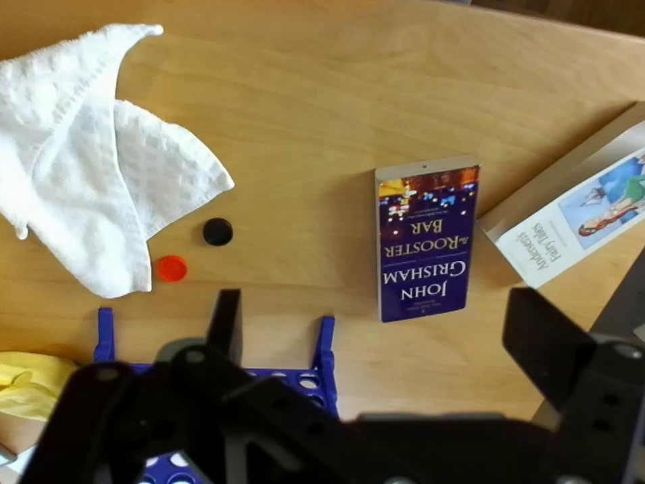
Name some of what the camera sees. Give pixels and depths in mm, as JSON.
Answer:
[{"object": "yellow bag", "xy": [9, 383], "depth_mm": 531}, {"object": "blue board", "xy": [326, 359], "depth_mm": 599}, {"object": "white cloth", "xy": [59, 148], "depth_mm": 424}, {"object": "black disc", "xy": [217, 230], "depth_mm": 512}]

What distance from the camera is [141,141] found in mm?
427

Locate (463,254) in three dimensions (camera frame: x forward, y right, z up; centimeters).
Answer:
(55.8, 15.5, -1.4)

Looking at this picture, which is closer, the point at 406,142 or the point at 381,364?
the point at 406,142

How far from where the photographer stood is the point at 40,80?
1.137ft

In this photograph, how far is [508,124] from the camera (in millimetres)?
510

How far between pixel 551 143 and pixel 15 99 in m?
0.497

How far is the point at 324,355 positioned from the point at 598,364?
0.508 m

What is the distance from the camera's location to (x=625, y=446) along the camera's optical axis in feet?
0.277

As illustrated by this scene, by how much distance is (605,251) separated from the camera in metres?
0.630

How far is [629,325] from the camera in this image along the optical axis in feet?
5.155

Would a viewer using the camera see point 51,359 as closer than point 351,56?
No

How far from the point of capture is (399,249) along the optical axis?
539mm

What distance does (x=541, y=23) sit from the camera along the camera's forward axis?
1.510ft

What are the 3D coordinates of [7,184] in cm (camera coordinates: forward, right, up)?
(41.3, -27.7, 5.1)

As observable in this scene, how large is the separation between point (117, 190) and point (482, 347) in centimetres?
51.1

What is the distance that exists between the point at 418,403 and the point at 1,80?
0.649 m

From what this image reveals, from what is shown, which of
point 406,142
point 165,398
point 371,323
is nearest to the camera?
point 165,398
